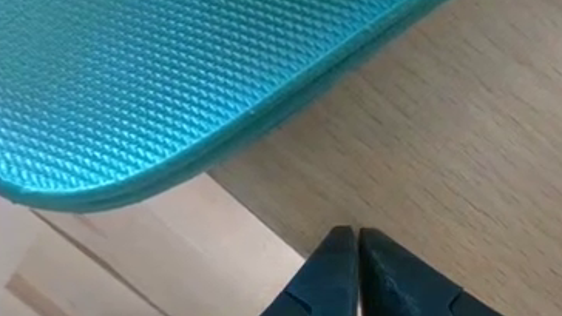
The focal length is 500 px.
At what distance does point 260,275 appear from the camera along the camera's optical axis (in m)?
0.265

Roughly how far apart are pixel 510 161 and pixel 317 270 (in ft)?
0.625

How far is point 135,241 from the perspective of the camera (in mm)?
274

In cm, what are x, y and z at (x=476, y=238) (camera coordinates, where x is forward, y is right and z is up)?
(24.4, 9.8, -4.0)

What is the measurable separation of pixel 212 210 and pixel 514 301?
0.532ft

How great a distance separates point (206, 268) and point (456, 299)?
212mm

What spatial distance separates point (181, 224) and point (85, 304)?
2.74 inches

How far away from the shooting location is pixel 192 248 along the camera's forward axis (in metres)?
0.270

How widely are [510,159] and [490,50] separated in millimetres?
54

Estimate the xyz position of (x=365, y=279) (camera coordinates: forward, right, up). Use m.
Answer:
(0.092, 0.016, -0.023)

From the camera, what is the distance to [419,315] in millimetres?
67

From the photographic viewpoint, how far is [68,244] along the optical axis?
0.916 ft

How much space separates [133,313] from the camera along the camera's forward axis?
0.903 ft

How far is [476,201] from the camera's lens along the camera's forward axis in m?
0.242

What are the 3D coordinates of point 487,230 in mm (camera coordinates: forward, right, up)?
(243, 104, -36)

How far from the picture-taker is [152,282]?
0.273 m

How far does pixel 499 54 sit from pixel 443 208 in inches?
3.13

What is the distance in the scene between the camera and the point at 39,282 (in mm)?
282
